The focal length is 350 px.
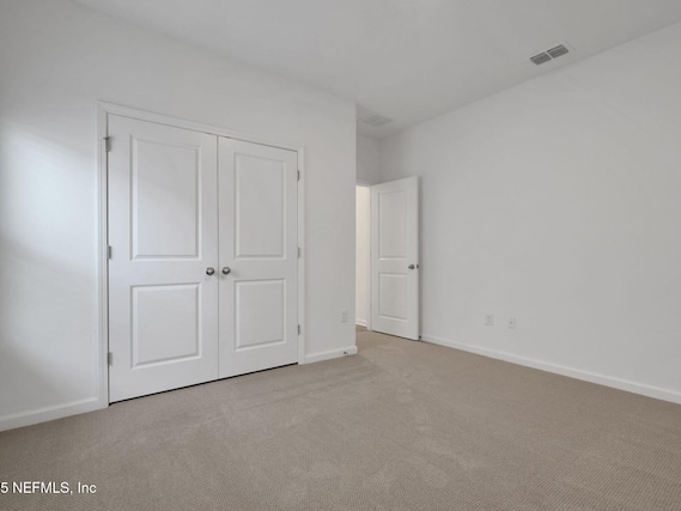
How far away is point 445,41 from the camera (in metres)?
2.78

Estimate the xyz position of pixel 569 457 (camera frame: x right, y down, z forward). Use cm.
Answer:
(119, 105, 180)

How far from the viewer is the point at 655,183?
8.67 ft

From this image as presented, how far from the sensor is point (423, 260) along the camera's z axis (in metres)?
4.48

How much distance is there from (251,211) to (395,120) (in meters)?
2.34

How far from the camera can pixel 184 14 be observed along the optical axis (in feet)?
8.23

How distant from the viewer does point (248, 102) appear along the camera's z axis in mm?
3142

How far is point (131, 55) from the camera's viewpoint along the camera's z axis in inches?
102

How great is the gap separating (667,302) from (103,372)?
411cm

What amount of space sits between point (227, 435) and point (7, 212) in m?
1.90

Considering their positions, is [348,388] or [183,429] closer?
[183,429]

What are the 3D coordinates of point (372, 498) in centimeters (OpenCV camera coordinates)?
(14, 104, 150)

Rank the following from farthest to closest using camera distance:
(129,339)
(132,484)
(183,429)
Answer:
(129,339) → (183,429) → (132,484)

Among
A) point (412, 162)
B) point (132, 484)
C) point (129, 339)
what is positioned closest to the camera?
point (132, 484)

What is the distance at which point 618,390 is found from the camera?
2.76 meters

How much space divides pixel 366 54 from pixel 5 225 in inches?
112

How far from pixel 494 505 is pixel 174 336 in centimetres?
238

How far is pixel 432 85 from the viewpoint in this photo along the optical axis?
3512 millimetres

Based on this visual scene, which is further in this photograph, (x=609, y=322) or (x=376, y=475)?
(x=609, y=322)

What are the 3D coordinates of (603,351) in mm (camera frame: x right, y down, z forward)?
(2214, 805, 2899)

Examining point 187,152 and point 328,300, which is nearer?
point 187,152

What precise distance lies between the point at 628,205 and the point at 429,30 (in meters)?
2.11

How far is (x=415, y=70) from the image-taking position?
127 inches
